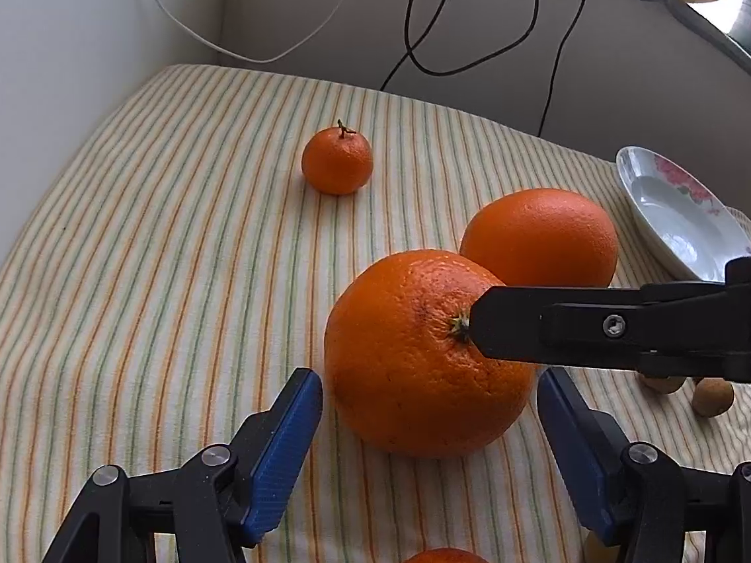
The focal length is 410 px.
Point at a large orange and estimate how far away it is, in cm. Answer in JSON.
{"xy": [408, 379], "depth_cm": 10.8}
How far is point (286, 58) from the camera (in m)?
0.39
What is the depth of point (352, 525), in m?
0.11
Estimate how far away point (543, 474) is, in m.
0.14
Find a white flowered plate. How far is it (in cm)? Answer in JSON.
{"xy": [687, 227], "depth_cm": 32.3}
